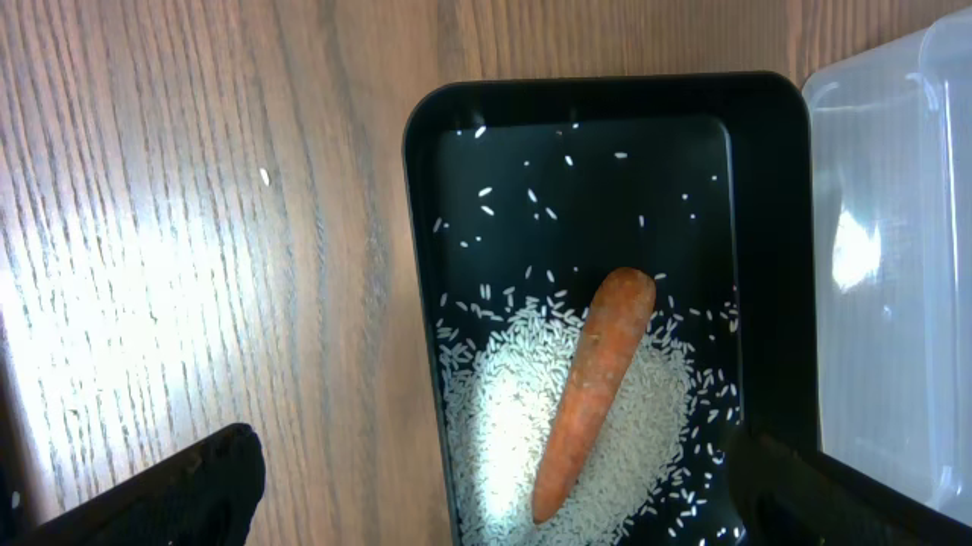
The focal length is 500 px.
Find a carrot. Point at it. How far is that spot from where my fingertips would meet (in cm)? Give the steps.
Where the fingertips would meet: at (484, 448), depth ≈ 9.5 cm
Carrot: at (623, 305), depth ≈ 22.2 cm
Ahead = object depth − fingertip depth = 22.2 − 9.5 = 12.7 cm
Right of the fingertips ≈ 6.1 cm
Down from the fingertips ≈ -2.0 cm
Straight-line distance = √(ahead² + right² + down²) = √(12.7² + 6.1² + (-2.0)²) = 14.2 cm
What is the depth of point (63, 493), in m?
0.199
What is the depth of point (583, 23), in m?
0.239
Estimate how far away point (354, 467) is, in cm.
22.8
